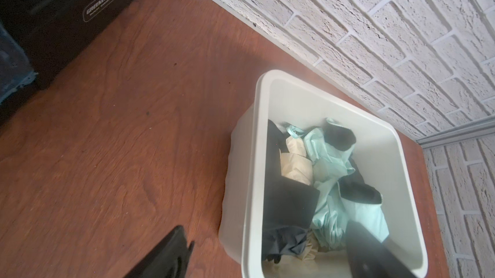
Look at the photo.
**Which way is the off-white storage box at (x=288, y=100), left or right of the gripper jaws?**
right

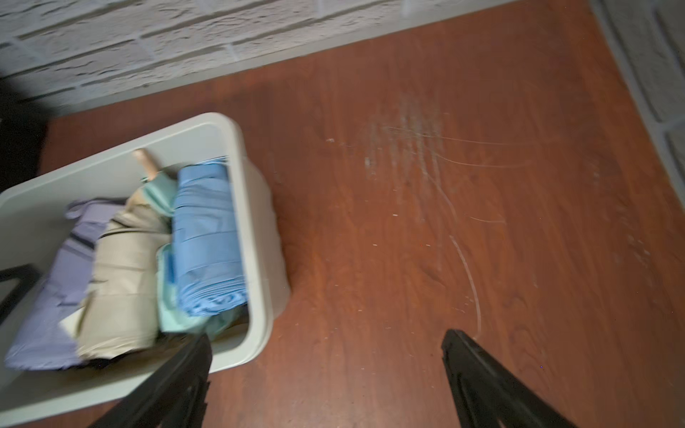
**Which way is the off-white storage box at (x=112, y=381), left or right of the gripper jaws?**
left

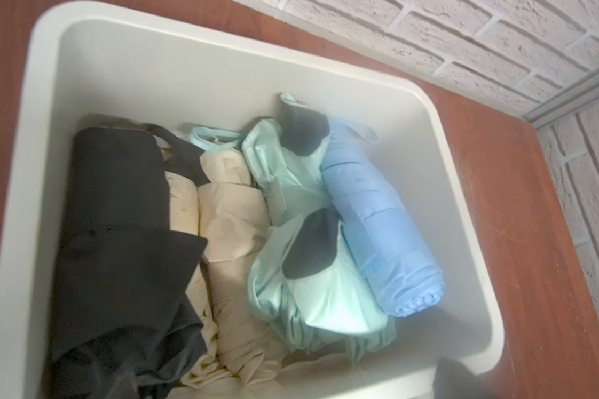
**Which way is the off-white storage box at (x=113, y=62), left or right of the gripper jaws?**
left

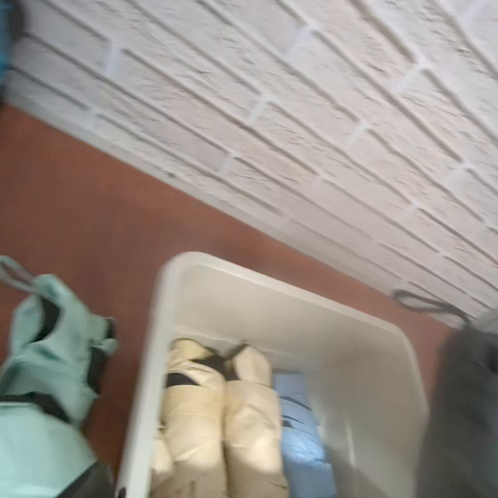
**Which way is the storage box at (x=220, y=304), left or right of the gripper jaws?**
left

